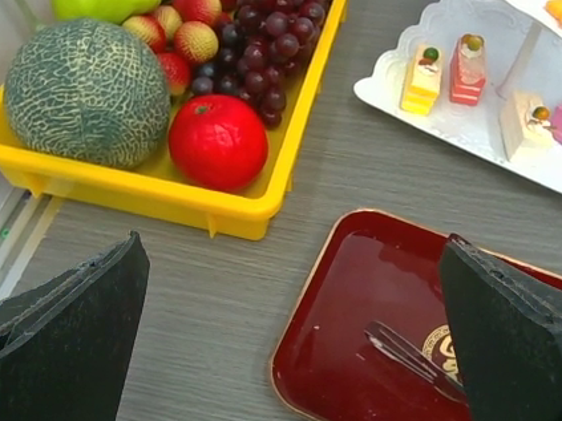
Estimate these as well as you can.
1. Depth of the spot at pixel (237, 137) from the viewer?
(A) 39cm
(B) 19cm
A
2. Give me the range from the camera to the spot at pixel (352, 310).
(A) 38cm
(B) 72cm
A
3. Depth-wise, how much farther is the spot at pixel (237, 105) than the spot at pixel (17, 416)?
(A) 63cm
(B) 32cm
B
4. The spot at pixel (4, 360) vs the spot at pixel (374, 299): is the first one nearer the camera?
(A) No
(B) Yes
B
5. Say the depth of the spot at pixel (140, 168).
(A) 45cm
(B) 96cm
A
